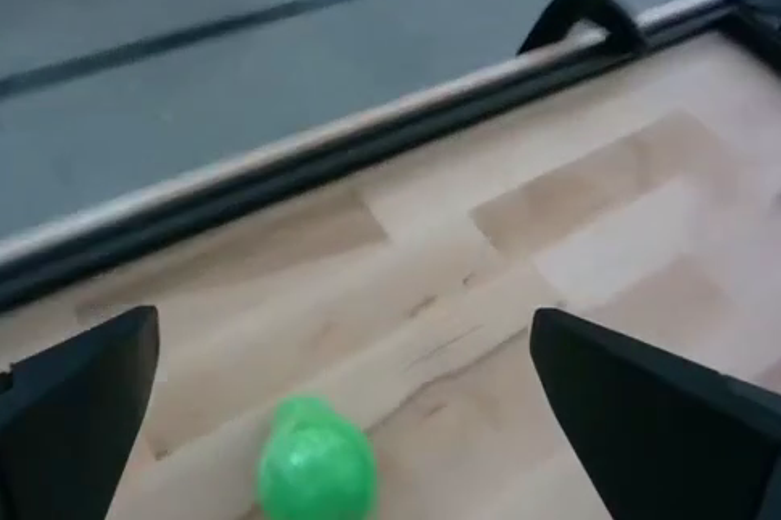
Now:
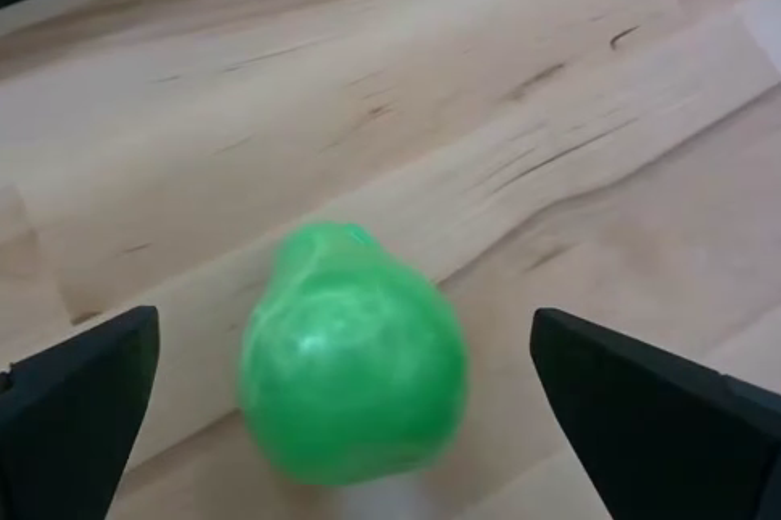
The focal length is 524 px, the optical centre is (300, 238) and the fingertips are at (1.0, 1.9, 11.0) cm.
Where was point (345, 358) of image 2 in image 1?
[313, 464]
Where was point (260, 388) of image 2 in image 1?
[269, 486]
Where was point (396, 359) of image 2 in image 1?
[339, 466]
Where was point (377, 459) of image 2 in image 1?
out of view
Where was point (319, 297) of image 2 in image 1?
[299, 434]
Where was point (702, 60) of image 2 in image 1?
[516, 289]
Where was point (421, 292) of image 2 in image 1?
[350, 431]
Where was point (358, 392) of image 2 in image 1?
[320, 483]
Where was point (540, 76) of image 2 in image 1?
[423, 303]
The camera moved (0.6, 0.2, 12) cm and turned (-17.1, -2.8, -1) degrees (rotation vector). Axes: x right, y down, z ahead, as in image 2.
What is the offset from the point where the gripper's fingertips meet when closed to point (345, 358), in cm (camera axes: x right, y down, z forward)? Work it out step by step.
In image 1: (313, 464)
Lens distortion: small
With the camera's turn undone = (313, 464) rotated by (17.1, 2.8, 1) degrees = (335, 296)
Disparity in y = 296 - 358 = -62 px
Pixels from centre = 296 - 238 = 58 px
Depth = (focal length * move down - pixels from centre * move ahead) / disparity = (524 * 0.2 - 58 * 12) / (-62) = (104.8 - 696) / (-62) = -591.2 / (-62) = 9.5 cm
Right of the camera = (x - centre x) * depth / focal length = (345 - 300) * 9.5 / 524 = 0.8 cm
Down from the camera = (y - centre y) * depth / focal length = (358 - 238) * 9.5 / 524 = 2.2 cm
Offset = (right, down, depth) - fingertips = (0.8, 2.2, 9.5) - (1.0, 1.9, 11.0) = (-0.2, 0.3, -1.5) cm
Between the fingers? yes
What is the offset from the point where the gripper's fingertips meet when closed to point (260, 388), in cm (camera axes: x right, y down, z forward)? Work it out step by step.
In image 1: (269, 486)
Lens distortion: small
With the camera's turn undone = (269, 486) rotated by (17.1, 2.8, 1) degrees = (294, 313)
Disparity in y = 313 - 388 = -75 px
Pixels from centre = 313 - 238 = 75 px
Depth = (focal length * move down - pixels from centre * move ahead) / disparity = (524 * 0.2 - 75 * 12) / (-75) = (104.8 - 900) / (-75) = -795.2 / (-75) = 10.6 cm
Right of the camera = (x - centre x) * depth / focal length = (260 - 300) * 10.6 / 524 = -0.8 cm
Down from the camera = (y - centre y) * depth / focal length = (388 - 238) * 10.6 / 524 = 3.0 cm
Offset = (right, down, depth) - fingertips = (-0.8, 3.0, 10.6) - (1.0, 1.9, 11.0) = (-1.8, 1.1, -0.4) cm
Between the fingers? yes
